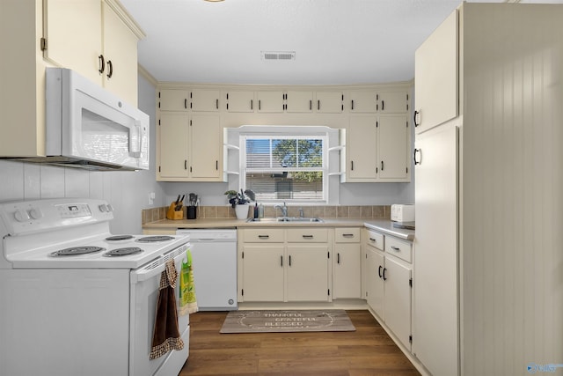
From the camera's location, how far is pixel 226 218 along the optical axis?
3752mm

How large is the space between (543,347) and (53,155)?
253 centimetres

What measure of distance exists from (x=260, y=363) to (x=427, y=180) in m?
1.74

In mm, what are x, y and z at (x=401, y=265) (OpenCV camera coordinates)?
(919, 593, 2346)

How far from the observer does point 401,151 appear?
3609mm

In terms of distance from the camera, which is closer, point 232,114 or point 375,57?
point 375,57

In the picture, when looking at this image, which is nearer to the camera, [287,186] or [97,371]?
[97,371]

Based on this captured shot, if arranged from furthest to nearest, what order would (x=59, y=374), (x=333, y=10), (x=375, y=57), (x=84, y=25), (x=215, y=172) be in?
(x=215, y=172) → (x=375, y=57) → (x=333, y=10) → (x=84, y=25) → (x=59, y=374)

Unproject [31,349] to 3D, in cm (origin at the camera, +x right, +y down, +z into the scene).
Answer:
(-114, 73, 140)

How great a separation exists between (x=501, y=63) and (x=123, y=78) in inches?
90.1

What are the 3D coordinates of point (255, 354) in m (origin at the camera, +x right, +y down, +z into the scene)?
(-0.20, 1.29, 2.37)

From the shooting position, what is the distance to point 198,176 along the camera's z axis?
355 centimetres

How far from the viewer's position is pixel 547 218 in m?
1.56

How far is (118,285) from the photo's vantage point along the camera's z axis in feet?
4.63

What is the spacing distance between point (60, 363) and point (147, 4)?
2153mm

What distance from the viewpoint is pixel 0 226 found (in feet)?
4.64

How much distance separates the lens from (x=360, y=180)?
362cm

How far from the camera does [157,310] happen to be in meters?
1.65

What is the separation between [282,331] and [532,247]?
1.98 m

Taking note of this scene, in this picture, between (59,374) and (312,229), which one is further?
(312,229)

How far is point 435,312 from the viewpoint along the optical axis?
1.85m

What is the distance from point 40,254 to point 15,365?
0.50 meters

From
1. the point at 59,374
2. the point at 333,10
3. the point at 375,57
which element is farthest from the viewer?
the point at 375,57
